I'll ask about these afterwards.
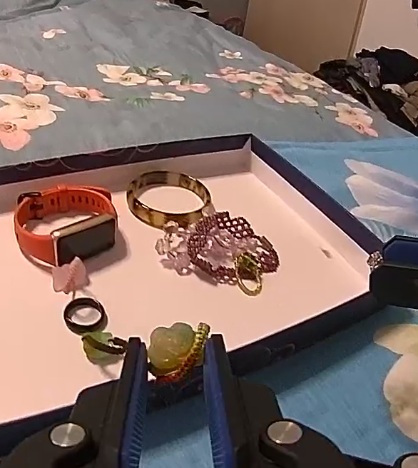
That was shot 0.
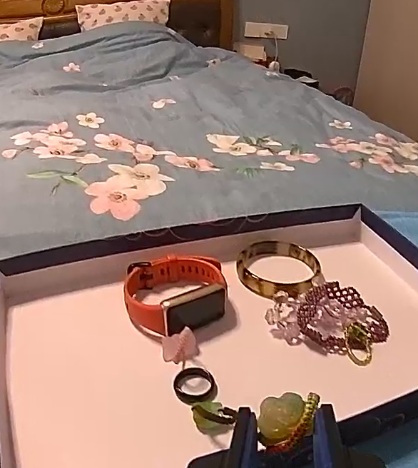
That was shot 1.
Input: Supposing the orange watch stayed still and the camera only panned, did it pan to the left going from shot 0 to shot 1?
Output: yes
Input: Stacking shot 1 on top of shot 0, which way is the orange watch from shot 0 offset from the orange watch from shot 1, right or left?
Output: left
